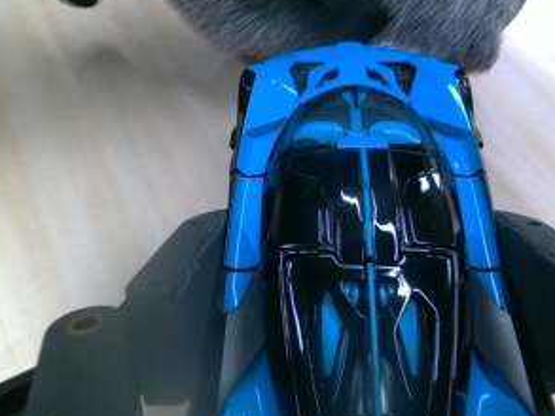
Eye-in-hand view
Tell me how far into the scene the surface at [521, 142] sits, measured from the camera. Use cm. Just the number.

18.7

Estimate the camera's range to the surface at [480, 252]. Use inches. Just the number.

3.0

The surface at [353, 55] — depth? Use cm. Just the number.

10.6

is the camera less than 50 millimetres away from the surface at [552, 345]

No

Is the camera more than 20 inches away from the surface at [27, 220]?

No

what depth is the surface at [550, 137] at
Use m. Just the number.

0.188

